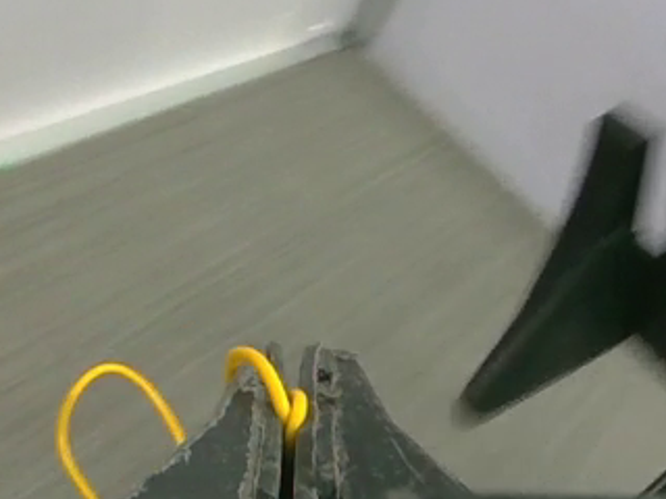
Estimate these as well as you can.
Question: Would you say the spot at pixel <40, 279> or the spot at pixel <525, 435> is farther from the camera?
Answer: spot at pixel <525, 435>

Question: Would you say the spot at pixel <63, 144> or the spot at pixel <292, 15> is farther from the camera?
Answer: spot at pixel <292, 15>

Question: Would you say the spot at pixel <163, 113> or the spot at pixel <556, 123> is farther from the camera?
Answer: spot at pixel <556, 123>

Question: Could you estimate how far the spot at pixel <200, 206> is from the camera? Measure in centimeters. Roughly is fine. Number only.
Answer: 71

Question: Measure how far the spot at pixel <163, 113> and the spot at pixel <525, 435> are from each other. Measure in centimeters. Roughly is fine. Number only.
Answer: 40

